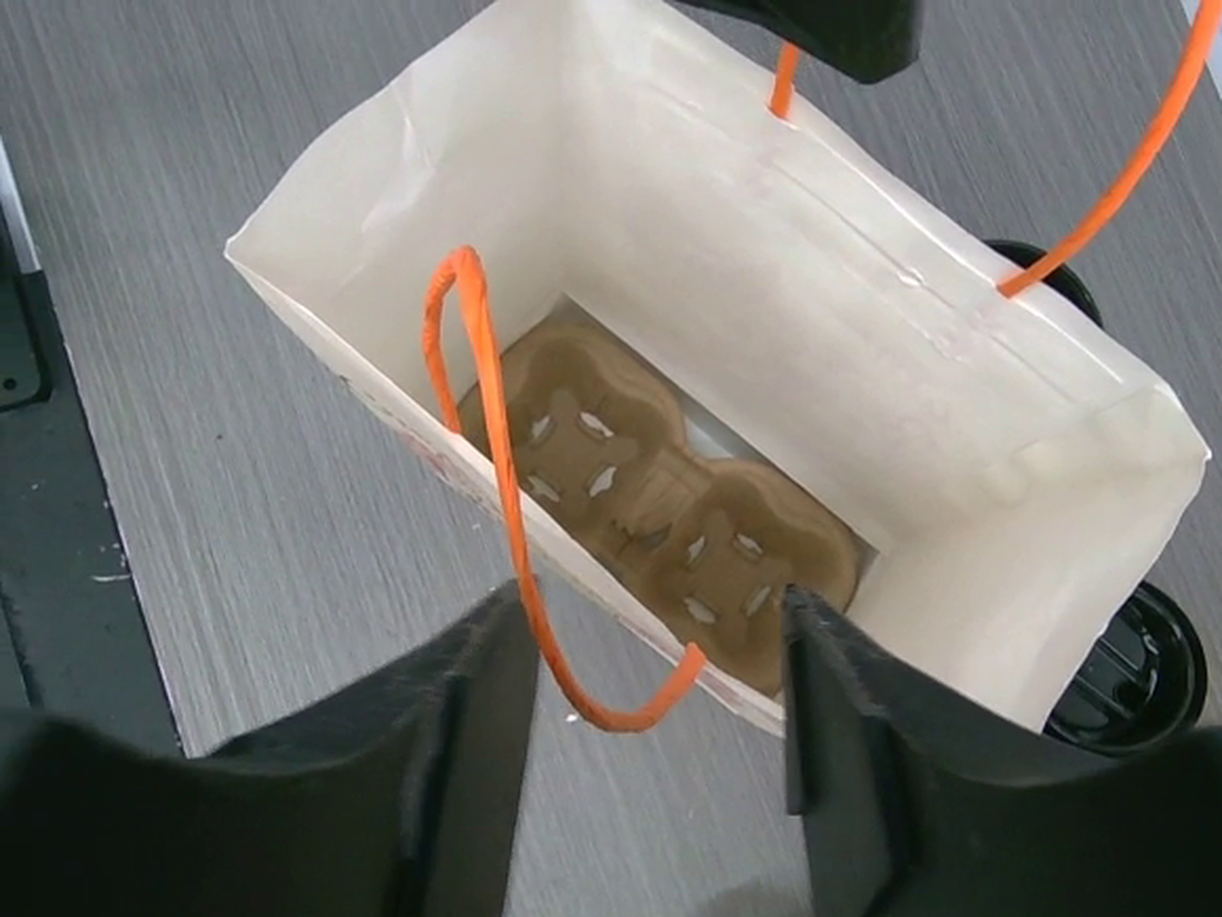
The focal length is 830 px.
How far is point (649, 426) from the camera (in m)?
0.434
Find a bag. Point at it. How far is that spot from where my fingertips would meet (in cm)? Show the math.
Where the fingertips would meet: at (659, 604), depth ≈ 14.9 cm
Bag: at (1006, 458), depth ≈ 27.2 cm
Forward = object depth - fingertip depth = 27.2 - 14.9 = 12.3 cm
Right of the fingertips ≈ 11.2 cm
Down from the fingertips ≈ -3.3 cm
Distance = sqrt(forward^2 + right^2 + down^2) = sqrt(12.3^2 + 11.2^2 + (-3.3)^2) = 17.0 cm
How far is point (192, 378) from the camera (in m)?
0.439
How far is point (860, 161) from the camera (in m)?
0.209
